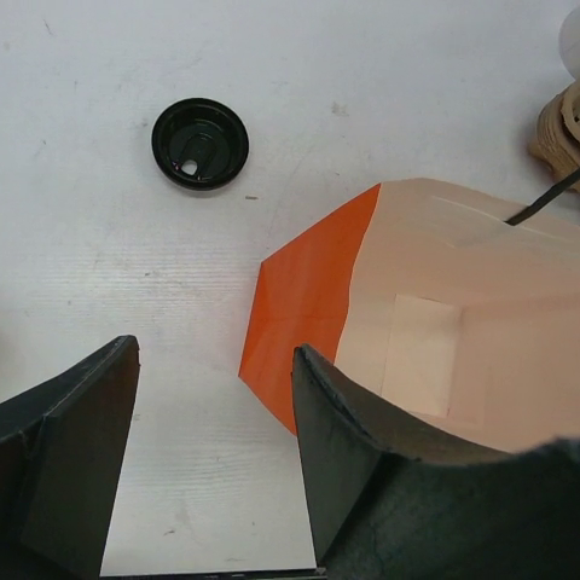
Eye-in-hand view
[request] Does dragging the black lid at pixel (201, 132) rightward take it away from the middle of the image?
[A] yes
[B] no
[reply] B
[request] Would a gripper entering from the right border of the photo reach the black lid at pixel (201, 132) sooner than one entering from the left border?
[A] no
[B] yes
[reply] A
